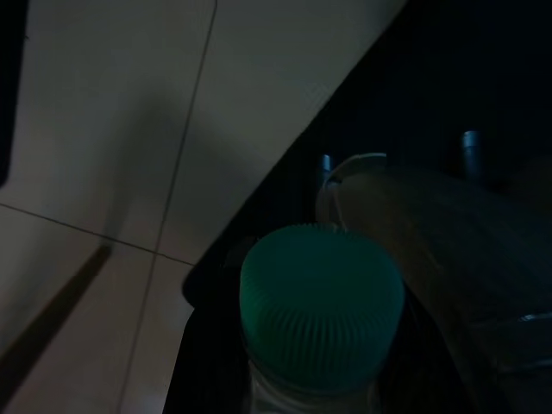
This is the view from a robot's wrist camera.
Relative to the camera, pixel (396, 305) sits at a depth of 7 centimeters.
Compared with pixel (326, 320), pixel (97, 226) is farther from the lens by 62 centimeters.
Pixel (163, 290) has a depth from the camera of 71 centimeters.
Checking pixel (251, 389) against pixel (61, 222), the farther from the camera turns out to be pixel (61, 222).
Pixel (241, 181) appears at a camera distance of 65 centimeters.
